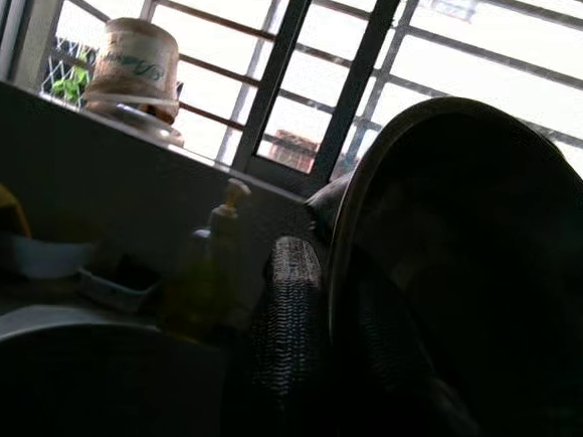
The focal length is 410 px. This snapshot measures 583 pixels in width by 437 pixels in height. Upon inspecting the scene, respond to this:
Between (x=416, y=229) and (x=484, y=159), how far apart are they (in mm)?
34

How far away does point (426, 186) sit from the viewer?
0.487ft

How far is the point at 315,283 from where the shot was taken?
76 mm

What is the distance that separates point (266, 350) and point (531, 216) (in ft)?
0.465

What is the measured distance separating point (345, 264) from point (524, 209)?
0.374 feet

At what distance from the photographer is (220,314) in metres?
0.547

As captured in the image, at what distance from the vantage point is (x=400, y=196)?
0.143 m

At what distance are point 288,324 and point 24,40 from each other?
89.9cm

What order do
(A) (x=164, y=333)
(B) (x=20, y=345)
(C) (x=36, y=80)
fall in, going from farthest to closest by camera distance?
(C) (x=36, y=80)
(A) (x=164, y=333)
(B) (x=20, y=345)

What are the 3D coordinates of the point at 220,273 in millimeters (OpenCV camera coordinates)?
(-95, 74, 541)

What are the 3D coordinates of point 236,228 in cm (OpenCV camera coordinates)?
(-7.4, 1.4, 54.6)

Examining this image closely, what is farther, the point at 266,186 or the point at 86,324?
the point at 266,186

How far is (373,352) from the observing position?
63 mm

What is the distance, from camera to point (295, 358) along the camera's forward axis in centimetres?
6.0

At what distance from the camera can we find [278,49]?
96.2 centimetres

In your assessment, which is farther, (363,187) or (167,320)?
(167,320)

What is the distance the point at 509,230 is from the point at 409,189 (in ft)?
0.173

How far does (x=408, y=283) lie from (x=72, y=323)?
16.79 inches

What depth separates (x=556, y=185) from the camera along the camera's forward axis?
0.150 metres

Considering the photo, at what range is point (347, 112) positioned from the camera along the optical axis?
3.198ft

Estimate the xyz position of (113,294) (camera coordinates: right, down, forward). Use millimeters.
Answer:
(-231, 99, 519)

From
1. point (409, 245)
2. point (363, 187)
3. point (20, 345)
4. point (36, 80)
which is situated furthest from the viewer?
point (36, 80)

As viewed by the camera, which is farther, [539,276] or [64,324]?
[64,324]
